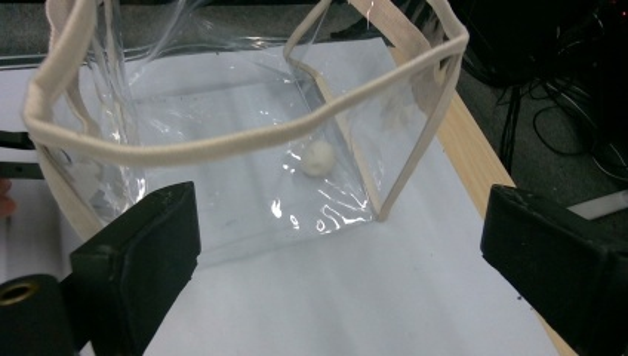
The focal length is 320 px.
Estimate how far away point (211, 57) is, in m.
0.40
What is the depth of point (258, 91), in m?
0.40
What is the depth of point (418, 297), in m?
0.32
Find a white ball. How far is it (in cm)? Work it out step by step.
Position in the image: (317, 159)
Opposite edges: (301, 158), (335, 158)
Apparent size = 335 − 301 = 34 px
Physical size ≈ 4.0 cm
Distance from the camera = focal length × physical size / apparent size = 320 × 4.0 / 34 = 37.6 cm
